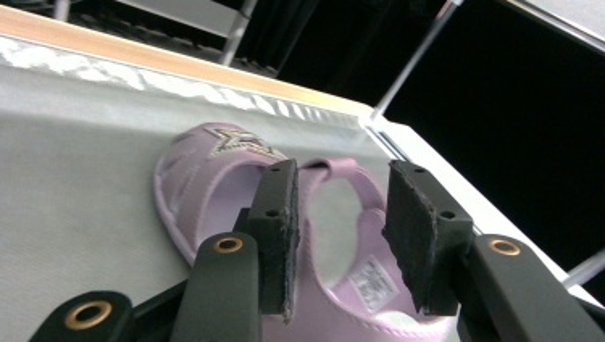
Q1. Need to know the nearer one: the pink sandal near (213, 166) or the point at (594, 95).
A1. The pink sandal near (213, 166) is the nearer one.

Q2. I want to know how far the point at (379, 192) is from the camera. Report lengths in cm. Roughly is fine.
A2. Roughly 15 cm from the viewpoint.

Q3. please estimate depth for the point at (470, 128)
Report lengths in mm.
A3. Roughly 964 mm.

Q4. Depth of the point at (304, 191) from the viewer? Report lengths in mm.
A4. Approximately 107 mm.

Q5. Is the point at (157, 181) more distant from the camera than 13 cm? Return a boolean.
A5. True

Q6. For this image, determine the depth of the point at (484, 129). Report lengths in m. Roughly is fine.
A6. Its depth is about 0.93 m.

